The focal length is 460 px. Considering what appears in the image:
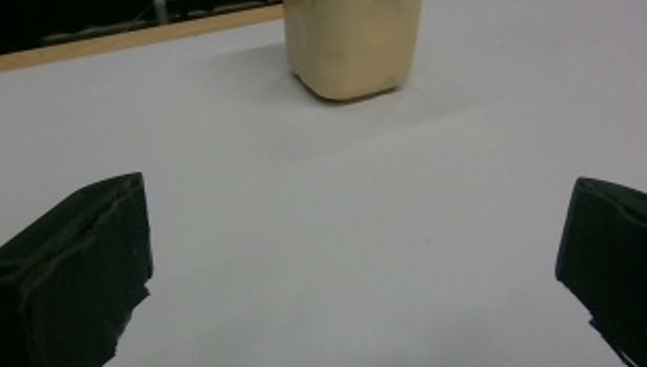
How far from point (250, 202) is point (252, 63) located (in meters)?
0.18

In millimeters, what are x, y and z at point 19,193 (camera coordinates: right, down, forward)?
(-179, 6, 261)

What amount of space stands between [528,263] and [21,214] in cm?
27.3

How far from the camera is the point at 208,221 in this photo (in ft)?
0.81

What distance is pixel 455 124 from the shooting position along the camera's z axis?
1.068 ft

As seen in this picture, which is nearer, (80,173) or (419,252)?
(419,252)

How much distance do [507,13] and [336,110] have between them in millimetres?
282

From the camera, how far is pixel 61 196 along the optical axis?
26.1 centimetres

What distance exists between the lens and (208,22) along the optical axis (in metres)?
0.52

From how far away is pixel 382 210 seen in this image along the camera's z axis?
256mm

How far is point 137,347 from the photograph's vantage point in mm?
190

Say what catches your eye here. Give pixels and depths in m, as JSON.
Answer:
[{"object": "cup", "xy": [354, 13], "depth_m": 0.297}]

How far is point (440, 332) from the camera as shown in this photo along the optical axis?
0.20m

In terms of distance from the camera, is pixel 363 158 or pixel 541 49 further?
pixel 541 49

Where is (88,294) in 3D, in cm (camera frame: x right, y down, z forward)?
(-3.7, 1.7, 7.0)

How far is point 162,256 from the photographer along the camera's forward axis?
8.96 inches

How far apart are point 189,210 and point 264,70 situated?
17.7 centimetres

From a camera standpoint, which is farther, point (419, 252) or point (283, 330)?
point (419, 252)
